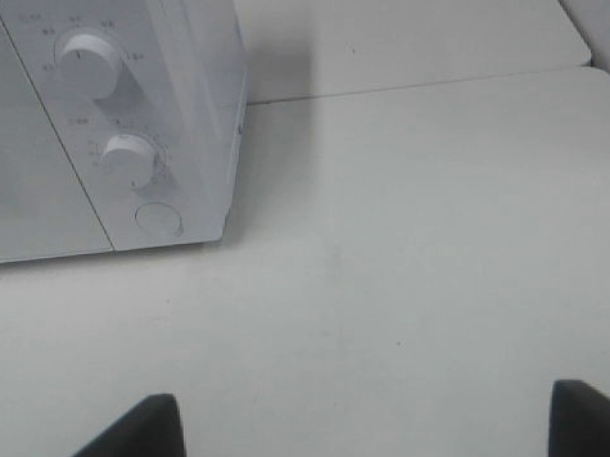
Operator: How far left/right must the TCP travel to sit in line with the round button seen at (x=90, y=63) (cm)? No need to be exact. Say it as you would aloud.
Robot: sixteen centimetres left
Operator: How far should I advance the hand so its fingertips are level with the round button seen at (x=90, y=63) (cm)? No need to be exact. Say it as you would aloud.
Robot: thirty-two centimetres
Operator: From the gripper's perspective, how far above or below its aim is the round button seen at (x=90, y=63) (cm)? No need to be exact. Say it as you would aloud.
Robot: four centimetres up
